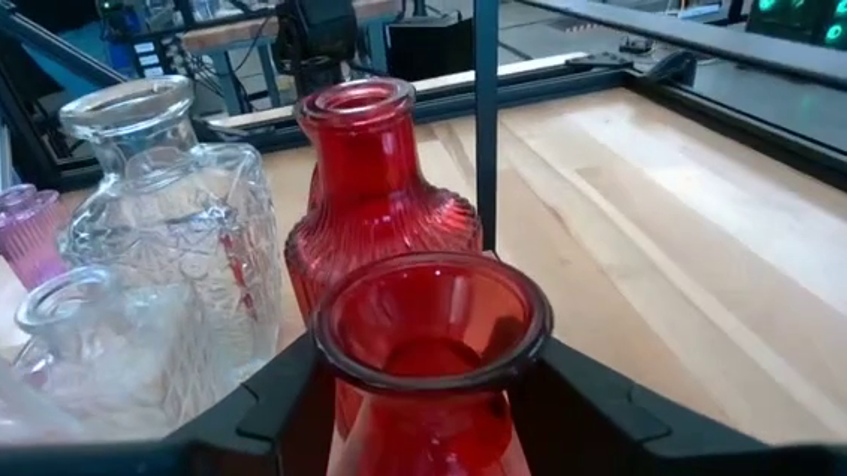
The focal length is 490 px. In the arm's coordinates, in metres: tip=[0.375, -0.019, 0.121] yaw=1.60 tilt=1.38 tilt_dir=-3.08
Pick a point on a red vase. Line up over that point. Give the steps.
Red vase: at (431, 394)
Going straight down, the gripper lands at: (414, 351)
Offset right in the image ≈ 0.002 m
Offset up in the image ≈ -0.027 m
Image right, in the arm's axes = (cos(yaw), sin(yaw)) = (cos(1.60), sin(1.60)) = (-0.029, 1.000)
Image up, in the arm's axes = (-sin(yaw), cos(yaw)) = (-1.000, -0.029)
Move = offset right × image right + offset up × image up = 0.002 × (-0.029, 1.000) + (-0.027) × (-1.000, -0.029) = (0.027, 0.003) m
Goal = tip + move = (0.375, -0.019) + (0.027, 0.003) = (0.402, -0.016) m
Length of the move = √(0.027² + 0.003²) = 0.027 m
Lined up before the move (within 0.02 m)? 0.027 ≥ 0.02, so no
